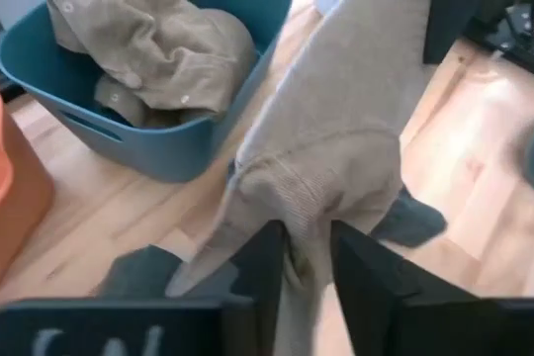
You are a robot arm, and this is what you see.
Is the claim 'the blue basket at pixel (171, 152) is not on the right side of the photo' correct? yes
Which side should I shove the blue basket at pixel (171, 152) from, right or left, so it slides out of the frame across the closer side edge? right
